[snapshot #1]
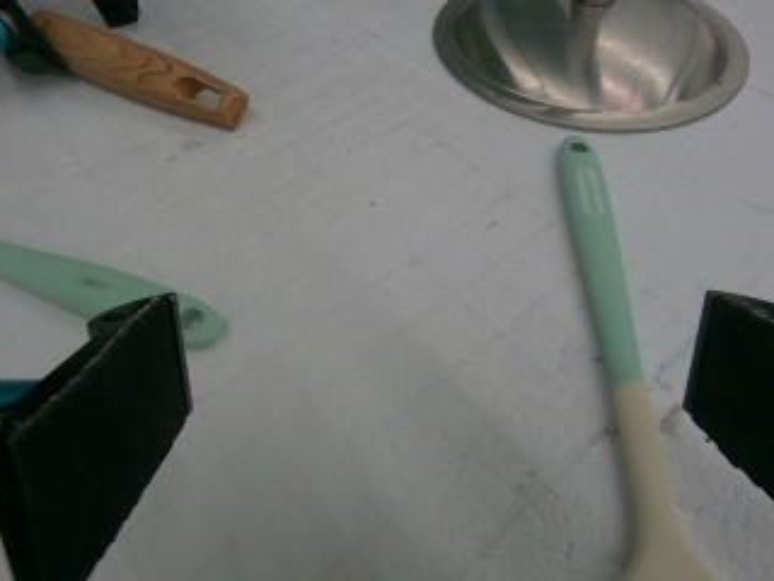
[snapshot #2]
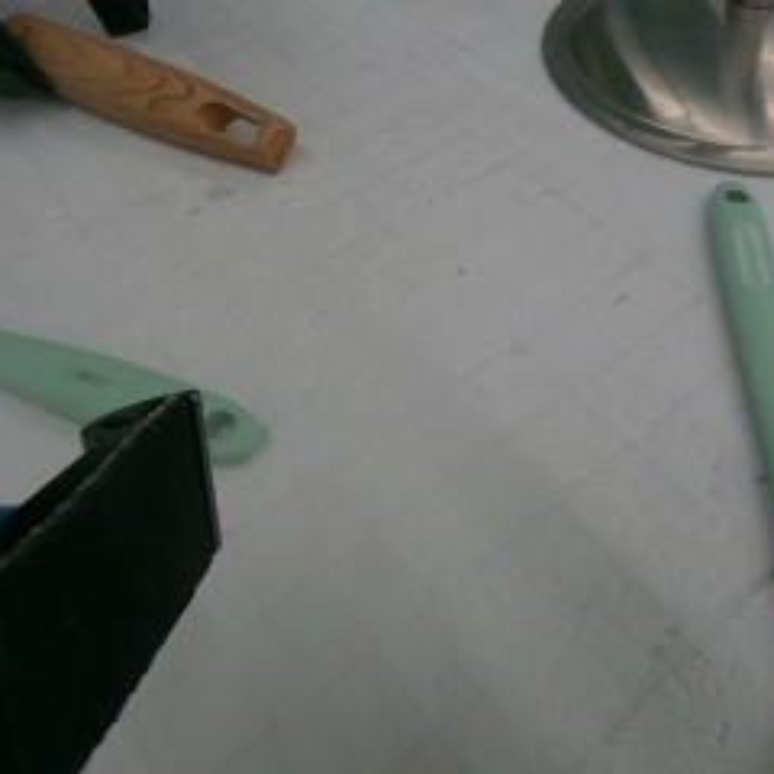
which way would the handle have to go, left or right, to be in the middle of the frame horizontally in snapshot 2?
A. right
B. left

A.

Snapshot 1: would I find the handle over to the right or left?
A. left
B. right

A.

